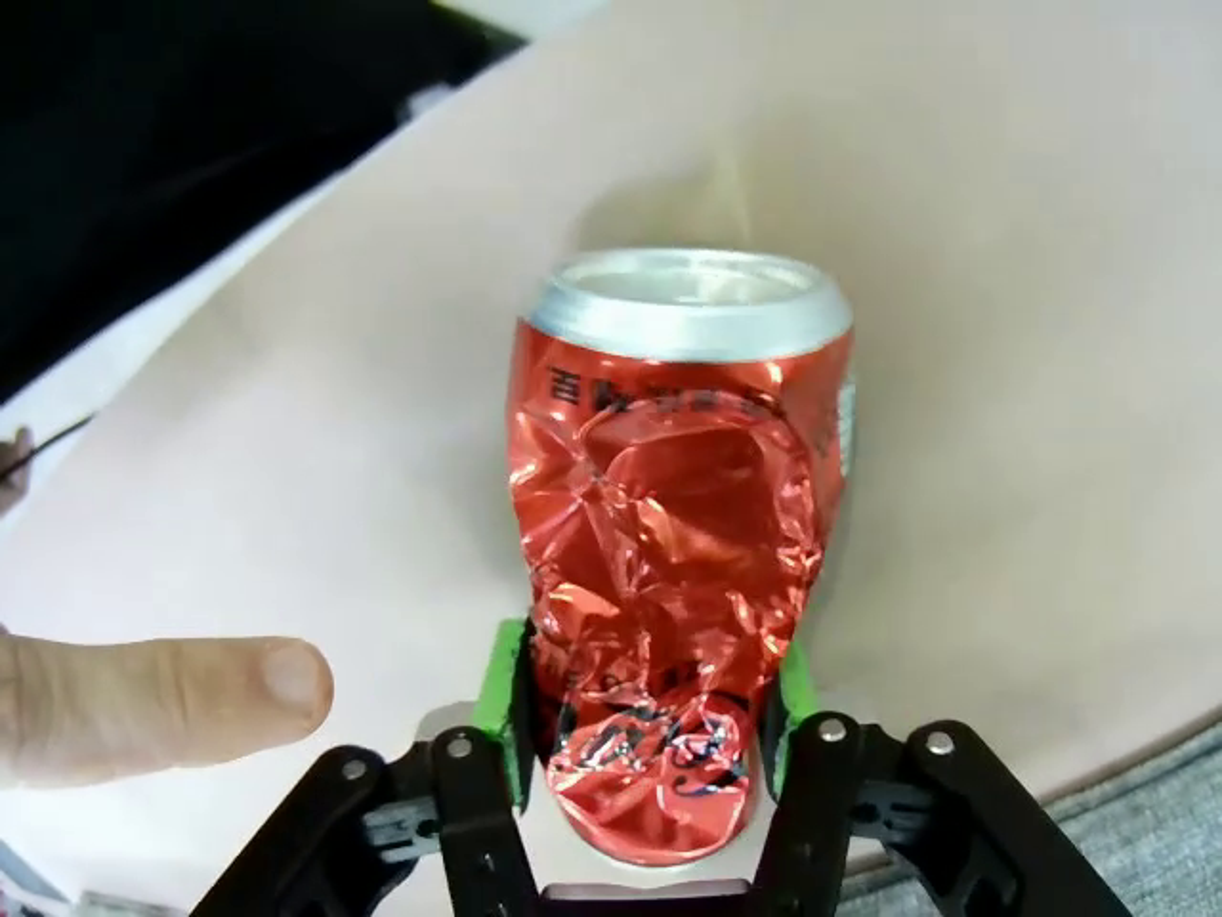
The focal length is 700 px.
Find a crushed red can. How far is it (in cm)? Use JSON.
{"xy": [680, 386], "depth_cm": 9.7}
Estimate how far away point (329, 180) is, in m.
0.126
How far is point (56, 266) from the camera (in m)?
0.144
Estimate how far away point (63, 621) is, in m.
0.217
